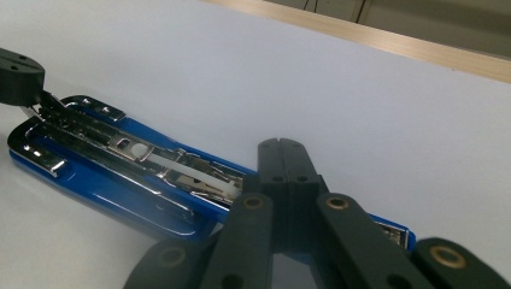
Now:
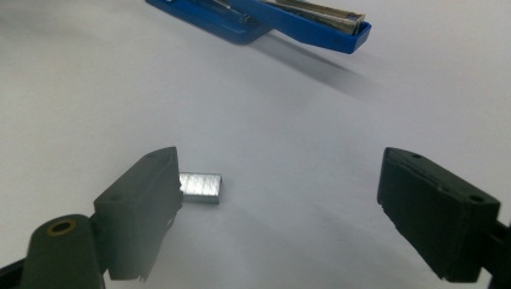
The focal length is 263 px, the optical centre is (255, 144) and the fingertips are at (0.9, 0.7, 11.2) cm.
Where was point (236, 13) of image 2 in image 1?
[174, 204]
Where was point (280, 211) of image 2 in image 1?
out of view
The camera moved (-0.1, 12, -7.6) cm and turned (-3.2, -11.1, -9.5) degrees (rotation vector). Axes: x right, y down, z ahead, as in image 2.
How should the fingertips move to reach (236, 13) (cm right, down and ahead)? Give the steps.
In image 1: (174, 204)
Lens distortion: small
Corrected for the turn = (174, 204) rotated by (3.2, 11.1, 9.5) degrees = (221, 177)
Disparity in y = 177 − 13 = 164 px
Pixels from centre = 177 − 144 = 33 px
Depth = (focal length × move down − pixels from centre × move ahead) / disparity = (263 × 12 − 33 × (-7.6)) / 164 = (3156 − (-250.8)) / 164 = 3406.8 / 164 = 20.8 cm
Right of the camera = (x − centre x) × depth / focal length = (236 − 255) × 20.8 / 263 = -1.5 cm
Down from the camera = (y − centre y) × depth / focal length = (13 − 144) × 20.8 / 263 = -10.4 cm
From the fingertips = (right, down, depth) − fingertips = (-1.5, -10.4, 20.8) − (0.9, 0.7, 11.2) = (-2.4, -11.1, 9.6) cm
Between the fingers? no
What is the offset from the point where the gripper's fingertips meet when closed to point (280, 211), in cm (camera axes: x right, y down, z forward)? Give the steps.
In image 1: out of view, so can't triangulate
Estimated depth ≈ 12.7 cm
Right of the camera = (x − centre x) × depth / focal length = (280 − 255) × 12.7 / 263 = 1.2 cm
Down from the camera = (y − centre y) × depth / focal length = (211 − 144) × 12.7 / 263 = 3.2 cm
From the fingertips = (right, down, depth) − fingertips = (1.2, 3.2, 12.7) − (0.9, 0.7, 11.2) = (0.3, 2.5, 1.5) cm
Between the fingers? no
